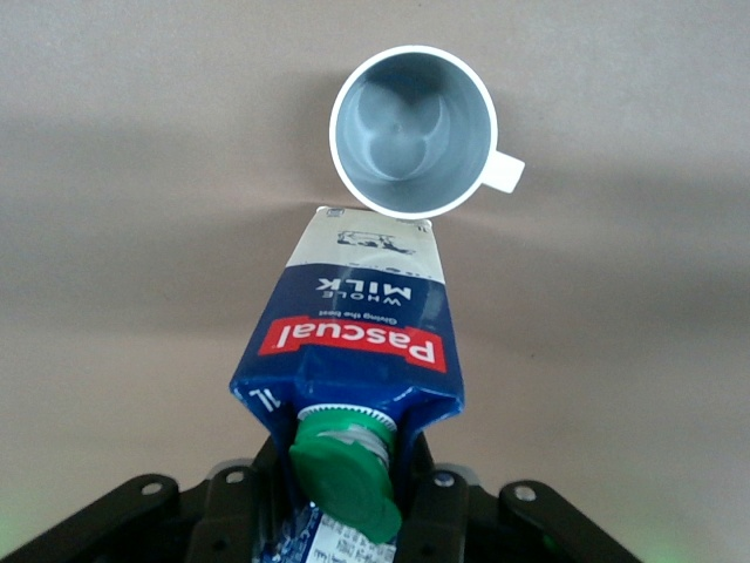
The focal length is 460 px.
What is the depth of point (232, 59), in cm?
29.2
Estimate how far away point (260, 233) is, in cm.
33.5
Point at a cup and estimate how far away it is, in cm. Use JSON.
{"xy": [413, 135], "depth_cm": 31.3}
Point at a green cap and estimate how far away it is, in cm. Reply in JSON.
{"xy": [342, 475], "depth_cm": 11.4}
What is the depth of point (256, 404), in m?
0.124
